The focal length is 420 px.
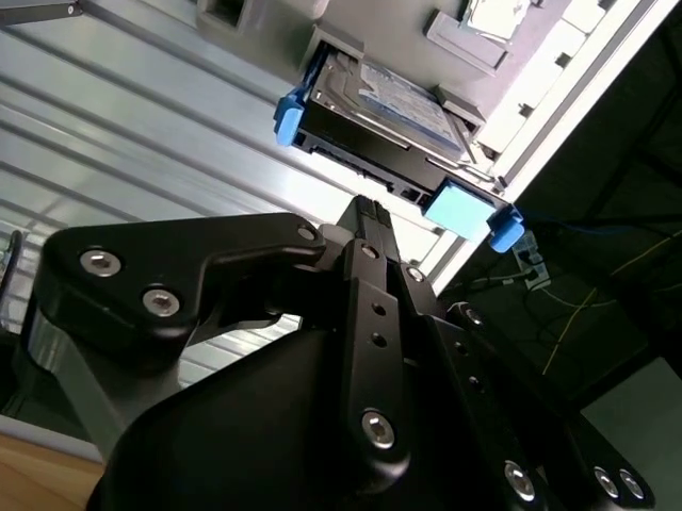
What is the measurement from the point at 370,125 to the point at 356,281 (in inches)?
3.82

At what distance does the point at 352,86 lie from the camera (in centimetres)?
20.6

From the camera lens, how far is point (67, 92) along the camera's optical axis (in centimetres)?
32.5

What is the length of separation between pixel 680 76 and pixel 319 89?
1238mm

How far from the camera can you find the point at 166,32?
0.298 meters

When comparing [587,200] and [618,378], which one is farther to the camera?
[618,378]

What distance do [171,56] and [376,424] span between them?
0.323 m

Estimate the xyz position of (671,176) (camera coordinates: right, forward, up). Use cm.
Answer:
(91.4, 114.6, 21.4)

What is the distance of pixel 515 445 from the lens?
7.4 cm

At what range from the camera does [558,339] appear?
151.4cm

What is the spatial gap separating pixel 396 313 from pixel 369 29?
0.249 meters

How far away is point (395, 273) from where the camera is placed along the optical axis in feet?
0.424

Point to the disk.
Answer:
[386,104]

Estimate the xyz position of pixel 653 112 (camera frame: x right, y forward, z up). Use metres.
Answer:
(0.801, 1.063, 0.361)

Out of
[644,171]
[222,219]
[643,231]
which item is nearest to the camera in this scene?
[222,219]

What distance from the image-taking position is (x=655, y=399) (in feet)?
4.688

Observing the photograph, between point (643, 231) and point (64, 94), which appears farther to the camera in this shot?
point (643, 231)

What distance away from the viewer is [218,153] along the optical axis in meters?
0.347
